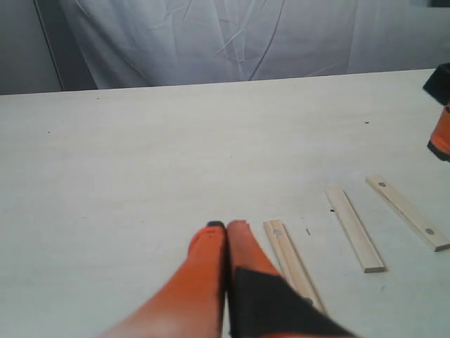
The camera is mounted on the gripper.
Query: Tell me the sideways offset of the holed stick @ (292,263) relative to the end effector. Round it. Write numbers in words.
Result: right by six centimetres
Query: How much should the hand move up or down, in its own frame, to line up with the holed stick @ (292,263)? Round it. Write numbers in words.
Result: down by thirteen centimetres
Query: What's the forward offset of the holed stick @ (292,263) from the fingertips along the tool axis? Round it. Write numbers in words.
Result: sixteen centimetres
